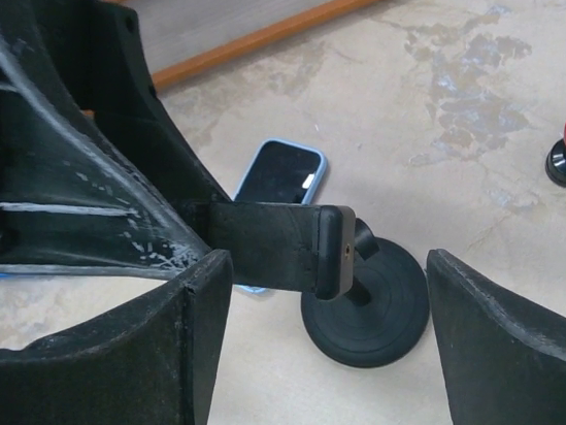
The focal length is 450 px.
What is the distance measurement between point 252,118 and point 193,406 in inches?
16.45

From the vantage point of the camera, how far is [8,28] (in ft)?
0.476

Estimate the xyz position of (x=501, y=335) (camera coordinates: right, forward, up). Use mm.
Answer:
(42, 81, -24)

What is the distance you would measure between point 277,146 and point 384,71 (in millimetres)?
138

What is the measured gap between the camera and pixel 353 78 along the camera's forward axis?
1.556ft

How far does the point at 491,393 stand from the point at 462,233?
31.4 centimetres

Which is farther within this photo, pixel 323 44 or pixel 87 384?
pixel 323 44

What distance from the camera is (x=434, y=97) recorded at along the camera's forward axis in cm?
43.3

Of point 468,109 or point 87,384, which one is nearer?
point 87,384

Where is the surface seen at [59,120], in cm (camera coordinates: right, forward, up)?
(-7.1, 15.2, 3.0)

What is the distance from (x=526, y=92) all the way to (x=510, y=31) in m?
0.075

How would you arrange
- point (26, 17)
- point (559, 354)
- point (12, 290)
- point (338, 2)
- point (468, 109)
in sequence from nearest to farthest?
point (559, 354), point (26, 17), point (468, 109), point (338, 2), point (12, 290)

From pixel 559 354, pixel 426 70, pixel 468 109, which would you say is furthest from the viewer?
pixel 426 70

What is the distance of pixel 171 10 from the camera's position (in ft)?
1.972

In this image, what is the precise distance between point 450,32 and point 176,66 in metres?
0.311

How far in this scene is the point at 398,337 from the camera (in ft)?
1.153

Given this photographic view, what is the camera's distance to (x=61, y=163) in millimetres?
164

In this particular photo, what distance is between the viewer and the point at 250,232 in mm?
190

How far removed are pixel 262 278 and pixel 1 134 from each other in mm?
105

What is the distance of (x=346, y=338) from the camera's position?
36.3 cm

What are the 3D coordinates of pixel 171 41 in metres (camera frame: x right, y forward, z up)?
(-0.138, 0.582, 0.215)

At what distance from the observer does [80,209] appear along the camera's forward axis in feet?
0.539

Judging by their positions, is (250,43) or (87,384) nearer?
(87,384)
